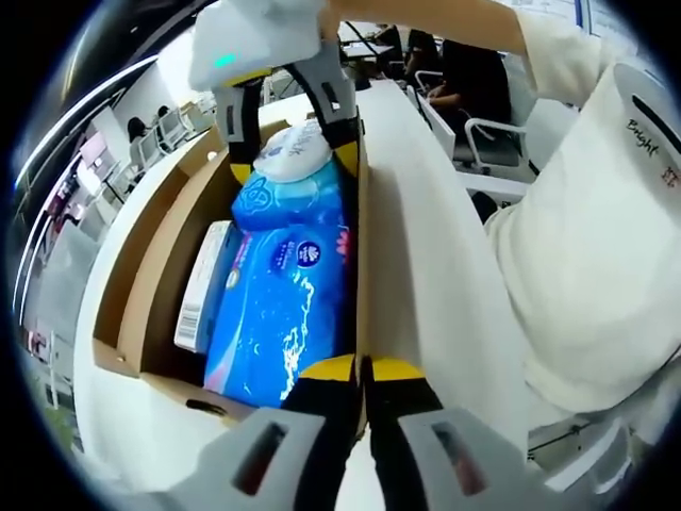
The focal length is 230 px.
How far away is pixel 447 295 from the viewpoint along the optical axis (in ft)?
0.597

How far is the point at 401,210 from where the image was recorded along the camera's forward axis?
240 mm

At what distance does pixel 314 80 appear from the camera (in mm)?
120

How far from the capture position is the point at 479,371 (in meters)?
0.143

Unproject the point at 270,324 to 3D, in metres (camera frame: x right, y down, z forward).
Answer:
(-0.052, 0.040, 0.127)

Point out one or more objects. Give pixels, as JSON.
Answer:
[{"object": "shoe box", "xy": [160, 256]}]

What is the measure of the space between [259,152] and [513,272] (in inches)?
11.55

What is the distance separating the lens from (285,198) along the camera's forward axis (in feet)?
0.516

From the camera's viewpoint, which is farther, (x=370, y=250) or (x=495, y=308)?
(x=370, y=250)

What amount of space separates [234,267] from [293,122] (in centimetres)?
42.6

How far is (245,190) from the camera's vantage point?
0.544ft

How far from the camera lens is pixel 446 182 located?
255 millimetres

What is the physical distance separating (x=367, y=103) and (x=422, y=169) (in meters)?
0.301

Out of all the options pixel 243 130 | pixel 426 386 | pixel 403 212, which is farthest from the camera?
pixel 403 212

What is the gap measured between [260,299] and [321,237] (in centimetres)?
6.0

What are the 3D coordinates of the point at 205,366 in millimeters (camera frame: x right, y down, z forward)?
(-108, 78, 121)

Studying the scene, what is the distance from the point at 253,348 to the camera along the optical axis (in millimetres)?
120

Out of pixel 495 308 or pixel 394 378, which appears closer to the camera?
pixel 394 378
